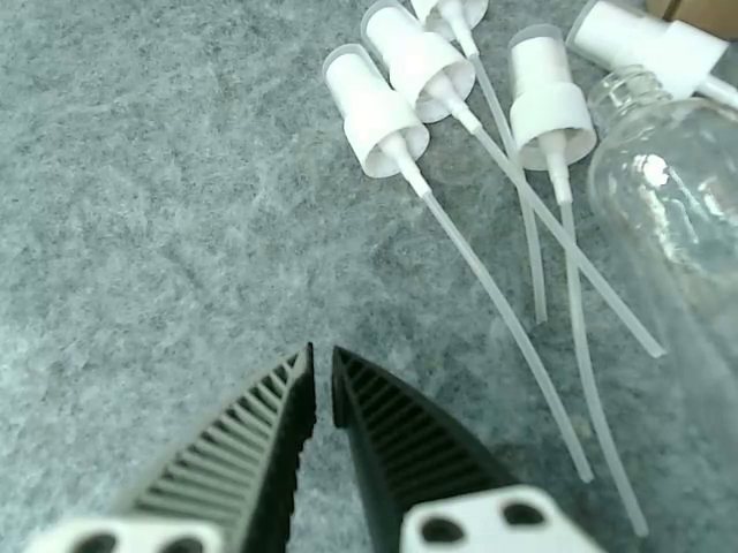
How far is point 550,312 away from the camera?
0.505 feet

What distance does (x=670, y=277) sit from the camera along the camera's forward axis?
15.3 centimetres

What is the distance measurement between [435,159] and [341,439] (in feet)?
0.31

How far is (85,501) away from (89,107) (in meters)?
0.14

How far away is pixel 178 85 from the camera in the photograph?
7.83 inches

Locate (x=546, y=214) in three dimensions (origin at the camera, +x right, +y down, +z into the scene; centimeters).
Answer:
(5.5, -2.0, 16.1)

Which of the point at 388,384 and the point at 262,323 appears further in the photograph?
the point at 262,323

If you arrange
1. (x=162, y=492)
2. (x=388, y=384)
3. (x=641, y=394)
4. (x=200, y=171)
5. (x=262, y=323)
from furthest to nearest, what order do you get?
(x=200, y=171), (x=262, y=323), (x=641, y=394), (x=388, y=384), (x=162, y=492)

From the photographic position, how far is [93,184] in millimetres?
190

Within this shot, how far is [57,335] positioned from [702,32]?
0.22 m

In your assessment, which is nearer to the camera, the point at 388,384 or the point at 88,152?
the point at 388,384

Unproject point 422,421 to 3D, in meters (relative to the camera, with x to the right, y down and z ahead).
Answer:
(0.010, 0.027, 0.099)

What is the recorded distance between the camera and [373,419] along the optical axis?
10.0cm

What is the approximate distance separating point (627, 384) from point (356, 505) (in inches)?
3.26

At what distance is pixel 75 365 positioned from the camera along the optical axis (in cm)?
17.0

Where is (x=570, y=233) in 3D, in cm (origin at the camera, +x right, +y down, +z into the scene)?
(6.2, -1.4, 16.0)

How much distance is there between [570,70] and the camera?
175 mm

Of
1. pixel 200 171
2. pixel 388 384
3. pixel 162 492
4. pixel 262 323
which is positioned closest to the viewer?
pixel 162 492

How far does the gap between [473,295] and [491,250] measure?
1.6cm

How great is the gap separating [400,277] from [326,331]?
0.03m

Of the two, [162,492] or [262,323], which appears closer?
[162,492]

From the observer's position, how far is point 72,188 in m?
0.19

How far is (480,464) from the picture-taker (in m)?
0.09
